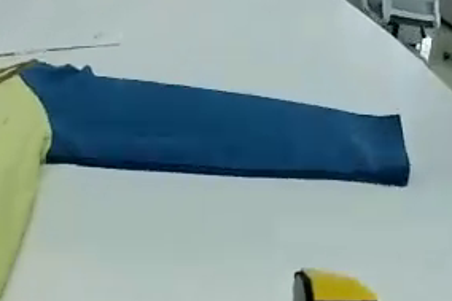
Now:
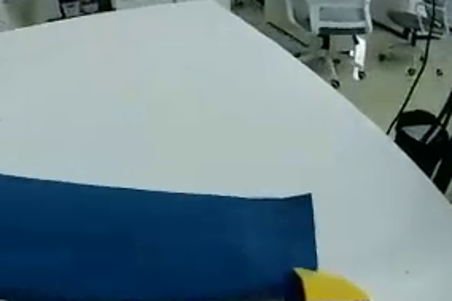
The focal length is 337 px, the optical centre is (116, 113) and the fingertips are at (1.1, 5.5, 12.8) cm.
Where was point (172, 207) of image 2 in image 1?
[287, 112]
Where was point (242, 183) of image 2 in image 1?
[341, 105]
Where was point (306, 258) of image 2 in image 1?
[397, 162]
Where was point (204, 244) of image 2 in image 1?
[318, 139]
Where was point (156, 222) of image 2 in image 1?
[277, 120]
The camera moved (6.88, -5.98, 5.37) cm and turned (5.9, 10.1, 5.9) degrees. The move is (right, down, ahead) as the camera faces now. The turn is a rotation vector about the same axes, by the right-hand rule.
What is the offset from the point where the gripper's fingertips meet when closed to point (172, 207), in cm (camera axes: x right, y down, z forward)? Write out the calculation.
In image 1: (287, 112)
Lens distortion: too large to triangulate
Estimated depth ≈ 26.1 cm
Right of the camera ≈ 4.6 cm
Down from the camera ≈ 7.6 cm
From the fingertips = (right, down, depth) − fingertips = (4.6, 7.6, 26.1) − (1.1, 5.5, 12.8) = (3.5, 2.1, 13.3) cm
If I closed now, would that point be between the fingertips? no
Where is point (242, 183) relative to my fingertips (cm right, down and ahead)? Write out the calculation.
In image 1: (341, 105)
Lens distortion: too large to triangulate
Estimated depth ≈ 27.1 cm
Right of the camera ≈ 10.9 cm
Down from the camera ≈ 6.1 cm
From the fingertips = (right, down, depth) − fingertips = (10.9, 6.1, 27.1) − (1.1, 5.5, 12.8) = (9.8, 0.6, 14.3) cm
If I closed now, would that point be between the fingertips? no
